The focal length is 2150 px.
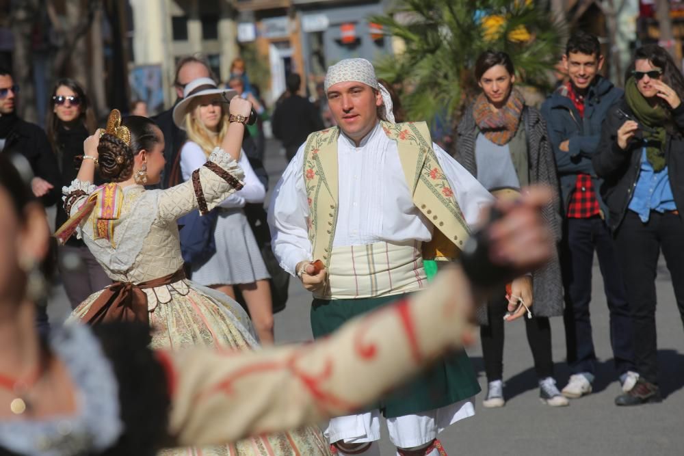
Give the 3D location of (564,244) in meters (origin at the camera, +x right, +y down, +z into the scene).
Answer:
(1.33, 0.10, 12.87)

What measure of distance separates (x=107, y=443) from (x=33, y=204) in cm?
39

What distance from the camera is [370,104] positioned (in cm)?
851

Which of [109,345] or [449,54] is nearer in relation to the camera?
[109,345]

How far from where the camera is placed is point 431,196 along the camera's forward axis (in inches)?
325

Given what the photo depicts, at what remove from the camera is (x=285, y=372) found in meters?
3.42

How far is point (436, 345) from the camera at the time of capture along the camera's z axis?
10.4ft

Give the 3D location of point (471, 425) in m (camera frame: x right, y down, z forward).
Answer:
(0.71, 1.08, 11.74)

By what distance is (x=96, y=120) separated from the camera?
538 inches

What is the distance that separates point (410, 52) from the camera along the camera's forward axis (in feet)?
55.1

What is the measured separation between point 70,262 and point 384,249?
13.6 feet

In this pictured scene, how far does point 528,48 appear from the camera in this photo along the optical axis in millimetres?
16332

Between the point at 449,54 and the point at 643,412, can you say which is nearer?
the point at 643,412

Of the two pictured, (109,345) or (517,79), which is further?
(517,79)

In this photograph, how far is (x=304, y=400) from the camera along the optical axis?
3381 mm

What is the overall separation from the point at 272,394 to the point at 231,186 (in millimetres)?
4713

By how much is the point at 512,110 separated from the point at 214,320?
3962 mm

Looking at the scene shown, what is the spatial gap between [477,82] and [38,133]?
2.91 metres

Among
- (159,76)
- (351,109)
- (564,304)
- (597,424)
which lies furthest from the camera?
(159,76)

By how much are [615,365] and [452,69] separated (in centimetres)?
416

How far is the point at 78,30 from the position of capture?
134 ft

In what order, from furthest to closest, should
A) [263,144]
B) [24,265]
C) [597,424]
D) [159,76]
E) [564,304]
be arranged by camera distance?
[159,76], [263,144], [564,304], [597,424], [24,265]

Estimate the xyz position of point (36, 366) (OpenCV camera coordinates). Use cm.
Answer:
(-46, 21, 324)
